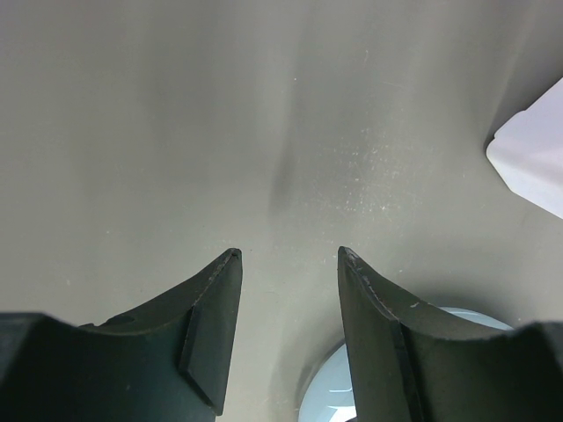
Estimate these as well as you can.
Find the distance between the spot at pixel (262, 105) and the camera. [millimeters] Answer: I'd say 167mm.
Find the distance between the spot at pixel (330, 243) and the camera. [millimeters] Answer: I'd say 202mm.
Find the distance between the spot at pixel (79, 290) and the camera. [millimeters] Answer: I'd say 195mm.
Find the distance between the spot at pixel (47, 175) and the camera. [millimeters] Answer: I'd say 168mm.
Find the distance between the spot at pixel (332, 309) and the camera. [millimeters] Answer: I'd say 222mm.
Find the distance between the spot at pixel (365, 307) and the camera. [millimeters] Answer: I'd say 92mm.
